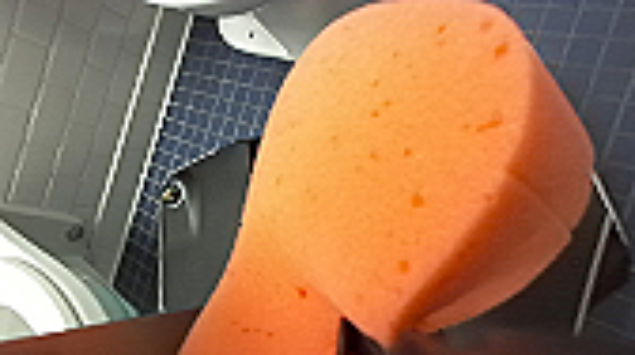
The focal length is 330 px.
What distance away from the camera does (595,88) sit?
565 millimetres

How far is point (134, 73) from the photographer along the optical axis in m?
0.966

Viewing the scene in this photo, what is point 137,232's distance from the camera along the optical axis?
1056mm

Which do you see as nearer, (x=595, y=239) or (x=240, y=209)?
(x=595, y=239)

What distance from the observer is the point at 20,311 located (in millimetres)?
532

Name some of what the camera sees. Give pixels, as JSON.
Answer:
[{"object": "sponge", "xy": [406, 179]}]

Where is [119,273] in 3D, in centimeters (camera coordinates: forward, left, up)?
(108.0, 62.3, -30.7)

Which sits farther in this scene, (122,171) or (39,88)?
(122,171)

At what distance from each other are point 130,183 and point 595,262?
1.120 meters

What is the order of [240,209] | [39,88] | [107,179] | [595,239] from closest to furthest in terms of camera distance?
[595,239], [240,209], [39,88], [107,179]

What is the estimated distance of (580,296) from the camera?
31.0cm

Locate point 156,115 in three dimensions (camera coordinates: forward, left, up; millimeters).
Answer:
(1050, 484, 208)

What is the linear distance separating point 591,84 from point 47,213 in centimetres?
126.7

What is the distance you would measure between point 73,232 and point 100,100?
39.1cm

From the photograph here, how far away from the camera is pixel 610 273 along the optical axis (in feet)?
1.022

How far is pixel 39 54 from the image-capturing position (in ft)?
2.564

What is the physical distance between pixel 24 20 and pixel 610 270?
3.672ft

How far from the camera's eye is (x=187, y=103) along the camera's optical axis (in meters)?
1.005
